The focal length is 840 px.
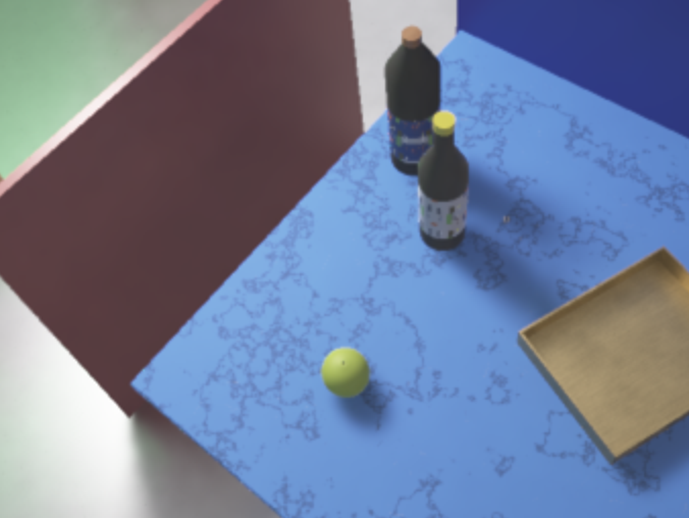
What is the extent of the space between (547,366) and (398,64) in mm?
494

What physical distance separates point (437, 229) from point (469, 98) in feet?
1.09

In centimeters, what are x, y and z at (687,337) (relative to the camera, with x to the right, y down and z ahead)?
(50.9, 11.4, 129.3)

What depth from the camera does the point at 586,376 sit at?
127.8cm

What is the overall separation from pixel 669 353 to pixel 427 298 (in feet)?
1.19

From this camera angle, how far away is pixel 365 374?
125.8 centimetres

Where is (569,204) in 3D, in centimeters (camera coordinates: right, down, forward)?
(37.5, -9.2, 142.3)

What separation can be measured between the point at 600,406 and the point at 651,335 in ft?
0.46

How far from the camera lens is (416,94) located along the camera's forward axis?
128.3 centimetres

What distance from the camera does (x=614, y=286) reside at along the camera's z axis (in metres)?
1.34

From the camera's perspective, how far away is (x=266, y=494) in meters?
1.24

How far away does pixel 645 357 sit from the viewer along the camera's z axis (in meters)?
1.28

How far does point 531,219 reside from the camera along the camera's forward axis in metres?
1.42

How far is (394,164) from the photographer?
58.22 inches

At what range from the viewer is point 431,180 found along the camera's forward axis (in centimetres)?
123.7

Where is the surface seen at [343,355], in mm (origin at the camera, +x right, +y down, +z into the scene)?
(-2, 140, 1257)
